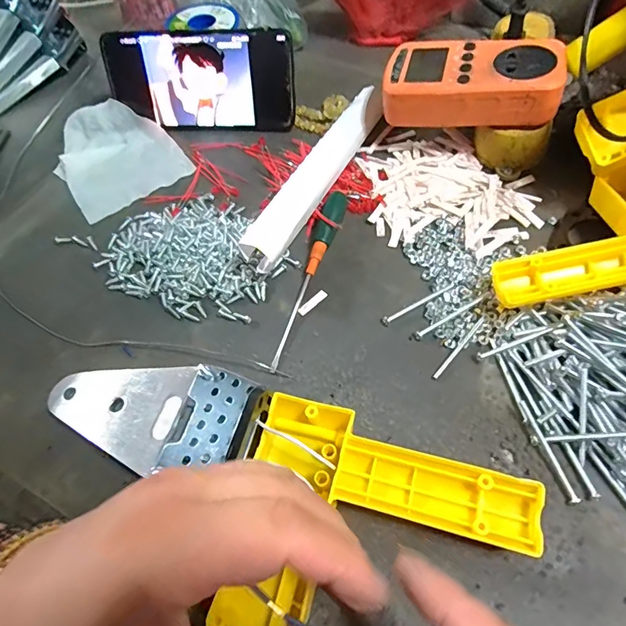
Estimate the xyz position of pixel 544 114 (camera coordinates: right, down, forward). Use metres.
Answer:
(0.169, -0.145, 0.320)

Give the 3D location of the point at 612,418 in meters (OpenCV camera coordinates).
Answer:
(0.165, 0.058, 0.242)

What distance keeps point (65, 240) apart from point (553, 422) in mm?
364

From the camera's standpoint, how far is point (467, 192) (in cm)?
34.3

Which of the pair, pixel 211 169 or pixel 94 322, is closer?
pixel 94 322

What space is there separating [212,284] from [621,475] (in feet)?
0.89

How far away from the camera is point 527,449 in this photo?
0.25 metres

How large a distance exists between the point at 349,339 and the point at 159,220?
17.7 cm

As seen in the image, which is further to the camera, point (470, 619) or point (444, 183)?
point (444, 183)

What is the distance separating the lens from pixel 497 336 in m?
0.28

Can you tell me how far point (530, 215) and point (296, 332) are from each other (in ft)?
0.66

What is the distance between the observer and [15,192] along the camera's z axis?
0.38 meters

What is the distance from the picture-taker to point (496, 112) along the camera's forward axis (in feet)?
1.07

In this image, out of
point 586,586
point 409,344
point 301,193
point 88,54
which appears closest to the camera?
point 586,586

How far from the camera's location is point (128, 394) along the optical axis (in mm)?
271

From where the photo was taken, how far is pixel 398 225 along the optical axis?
335mm

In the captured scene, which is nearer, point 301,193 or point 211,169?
point 301,193

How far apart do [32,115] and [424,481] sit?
48.2 cm

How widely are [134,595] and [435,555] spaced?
0.518 ft

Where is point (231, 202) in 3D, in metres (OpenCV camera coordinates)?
(-0.067, -0.091, 0.359)

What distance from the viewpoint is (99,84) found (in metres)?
0.43

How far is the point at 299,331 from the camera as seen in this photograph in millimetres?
297

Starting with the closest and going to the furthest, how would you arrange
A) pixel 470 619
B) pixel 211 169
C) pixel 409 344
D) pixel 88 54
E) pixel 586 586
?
pixel 470 619 < pixel 586 586 < pixel 409 344 < pixel 211 169 < pixel 88 54
